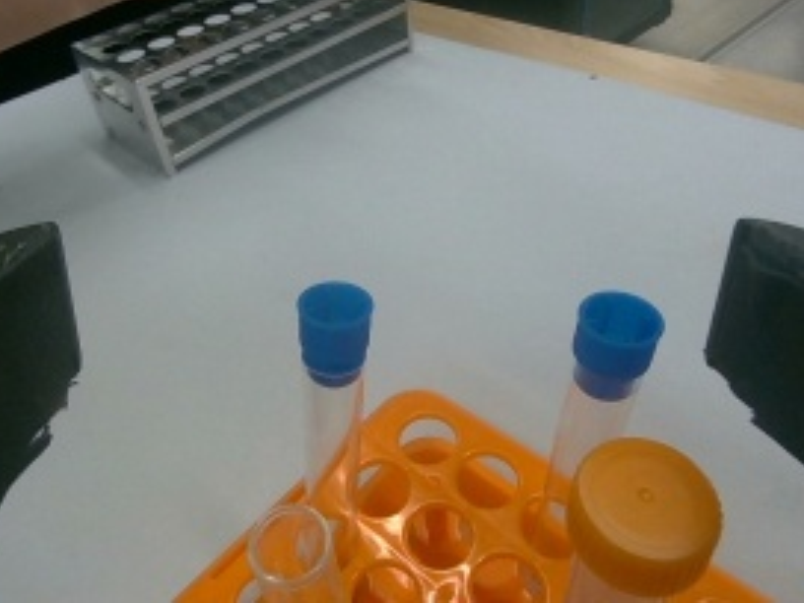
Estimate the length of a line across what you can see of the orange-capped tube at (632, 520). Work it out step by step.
Actual span ≈ 2.1 cm
Edges: (569, 520), (719, 520)
Span in the image = 719 − 569 = 150 px
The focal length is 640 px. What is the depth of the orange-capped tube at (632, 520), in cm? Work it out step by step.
Distance = focal length × actual span ÷ span in the image = 640 × 2.1 ÷ 150 = 9.0 cm
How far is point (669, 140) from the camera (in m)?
0.395
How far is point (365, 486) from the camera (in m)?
0.197
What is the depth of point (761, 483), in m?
0.224
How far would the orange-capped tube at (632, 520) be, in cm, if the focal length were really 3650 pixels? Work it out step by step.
Distance = focal length × actual span ÷ span in the image = 3650 × 2.1 ÷ 150 = 51.1 cm
